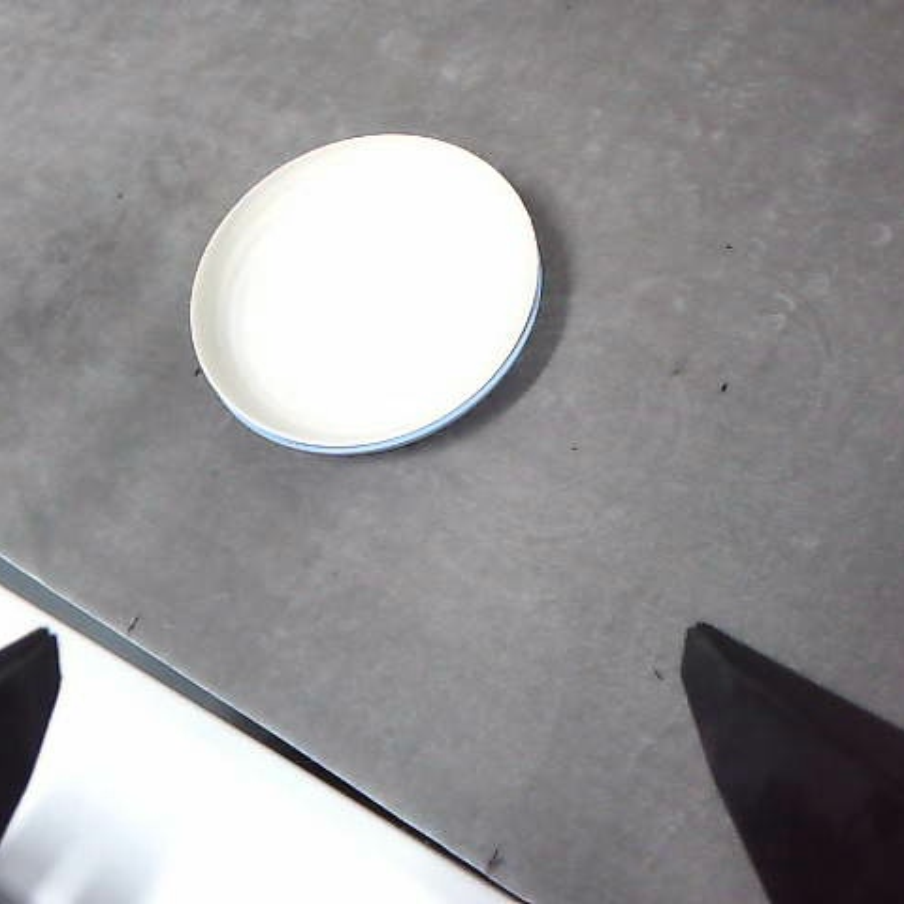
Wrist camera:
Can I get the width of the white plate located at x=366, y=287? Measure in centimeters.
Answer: About 20.0 cm across.
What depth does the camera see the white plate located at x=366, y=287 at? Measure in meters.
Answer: 0.506 m.
